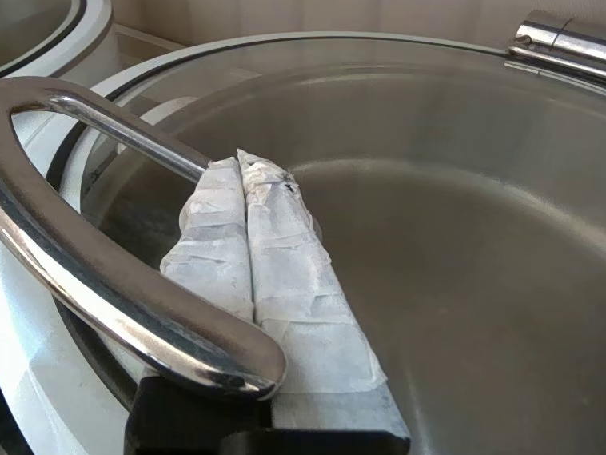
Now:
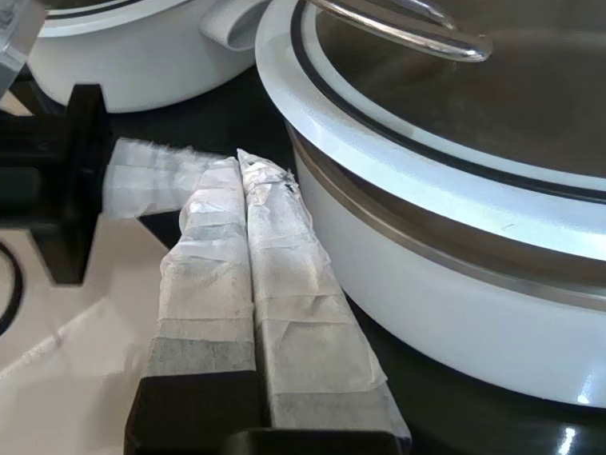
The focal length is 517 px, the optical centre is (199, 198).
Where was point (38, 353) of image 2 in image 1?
out of view
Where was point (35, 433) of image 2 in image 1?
out of view
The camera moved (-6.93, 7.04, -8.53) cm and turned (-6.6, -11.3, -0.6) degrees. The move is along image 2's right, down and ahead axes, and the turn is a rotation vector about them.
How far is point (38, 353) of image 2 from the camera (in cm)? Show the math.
In image 1: out of view, so can't triangulate
Depth by eye: about 36.6 cm
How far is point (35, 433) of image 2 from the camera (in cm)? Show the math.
In image 1: out of view, so can't triangulate
Depth by eye: about 32.4 cm
